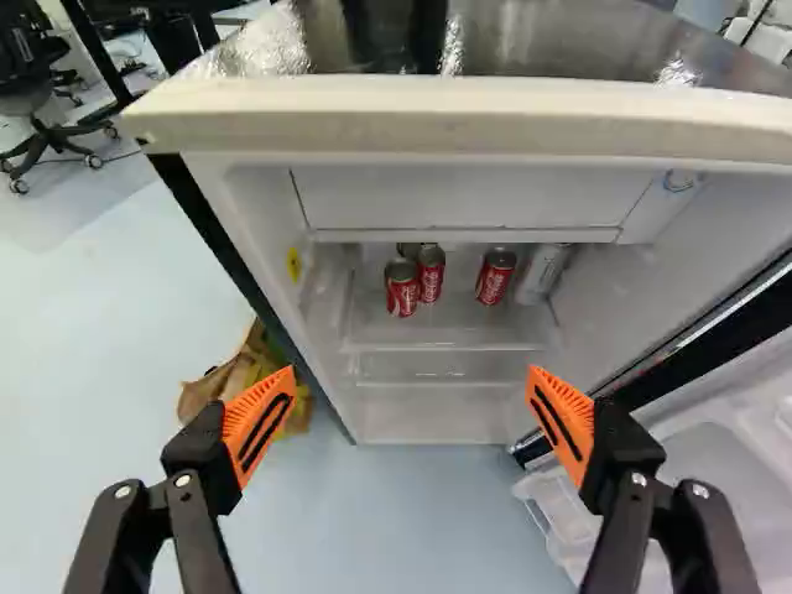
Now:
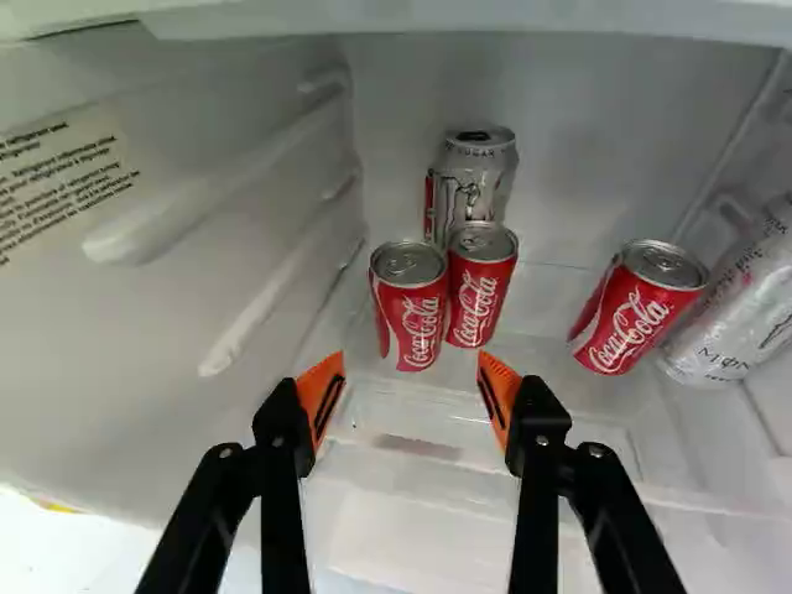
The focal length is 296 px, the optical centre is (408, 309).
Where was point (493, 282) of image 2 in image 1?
[436, 273]
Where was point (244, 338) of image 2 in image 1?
[338, 311]
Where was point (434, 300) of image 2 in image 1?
[413, 284]
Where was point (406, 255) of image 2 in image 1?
[399, 267]
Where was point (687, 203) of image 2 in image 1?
hidden
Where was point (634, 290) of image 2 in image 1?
[490, 270]
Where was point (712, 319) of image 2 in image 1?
[524, 277]
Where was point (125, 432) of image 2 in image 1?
[325, 345]
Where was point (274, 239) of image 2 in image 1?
[339, 266]
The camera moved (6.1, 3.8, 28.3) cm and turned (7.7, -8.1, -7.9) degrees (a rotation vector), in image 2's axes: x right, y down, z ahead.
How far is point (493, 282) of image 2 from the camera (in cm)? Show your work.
Same point in image 1: (436, 273)
Lens distortion: small
With the camera's turn undone = (436, 273) rotated by (-7.7, 8.1, 7.9) degrees = (481, 320)
Parallax in y = 320 − 282 = 38 px
Pixels from centre = 320 − 309 = 11 px
Depth = (focal length × move down − pixels from centre × move ahead) ÷ parallax = (296 × 3.8 − 11 × 28.3) ÷ 38 = (1124.8 − 311.3) ÷ 38 = 813.5 ÷ 38 = 21.4 cm
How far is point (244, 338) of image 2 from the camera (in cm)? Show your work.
Same point in image 1: (338, 311)
Lens distortion: small
With the camera's turn undone = (338, 311) rotated by (-7.7, 8.1, 7.9) degrees = (378, 344)
Parallax in x = 378 − 244 = 134 px
Pixels from centre = 378 − 408 = -30 px
Depth = (focal length × move right − pixels from centre × move ahead) ÷ parallax = (296 × 6.1 − (-30) × 28.3) ÷ 134 = (1805.6 − (-849)) ÷ 134 = 2654.6 ÷ 134 = 19.8 cm
